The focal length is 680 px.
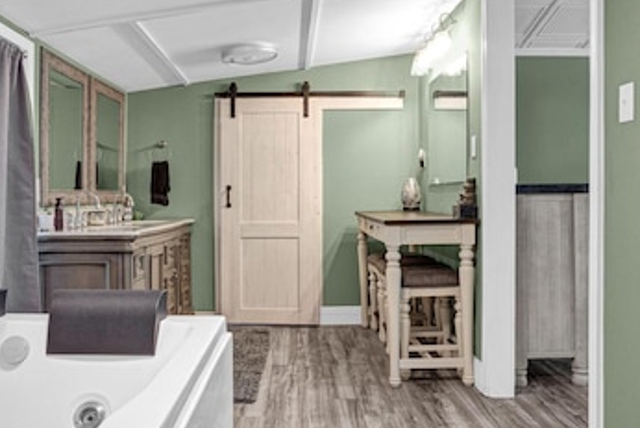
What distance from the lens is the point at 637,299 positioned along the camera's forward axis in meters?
1.94

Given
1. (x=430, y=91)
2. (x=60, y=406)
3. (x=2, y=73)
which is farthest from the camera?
(x=430, y=91)

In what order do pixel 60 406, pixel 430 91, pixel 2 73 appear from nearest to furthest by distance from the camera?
pixel 60 406 → pixel 2 73 → pixel 430 91

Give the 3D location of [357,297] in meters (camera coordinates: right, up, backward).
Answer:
(0.30, -0.67, -5.43)

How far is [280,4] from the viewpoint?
377 centimetres

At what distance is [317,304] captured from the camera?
17.7ft

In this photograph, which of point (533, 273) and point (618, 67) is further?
point (533, 273)

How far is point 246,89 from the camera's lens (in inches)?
216

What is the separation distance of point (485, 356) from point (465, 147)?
1175 mm

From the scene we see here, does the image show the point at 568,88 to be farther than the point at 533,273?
Yes

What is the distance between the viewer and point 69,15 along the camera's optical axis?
3.25 metres

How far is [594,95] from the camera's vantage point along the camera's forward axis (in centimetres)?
218

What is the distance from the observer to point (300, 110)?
17.8 ft

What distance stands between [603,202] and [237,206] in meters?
3.62

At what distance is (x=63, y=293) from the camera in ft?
5.59

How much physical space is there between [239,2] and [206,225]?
2367mm

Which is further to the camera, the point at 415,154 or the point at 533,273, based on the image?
the point at 415,154

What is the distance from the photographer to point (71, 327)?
1656mm

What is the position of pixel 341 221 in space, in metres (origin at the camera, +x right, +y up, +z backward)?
(0.16, -0.06, -5.45)

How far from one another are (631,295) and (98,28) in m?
2.84

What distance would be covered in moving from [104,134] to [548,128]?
3.23m

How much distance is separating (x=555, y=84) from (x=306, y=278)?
7.71 feet

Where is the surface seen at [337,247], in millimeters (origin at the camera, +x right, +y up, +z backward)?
(133, -269, -5444)
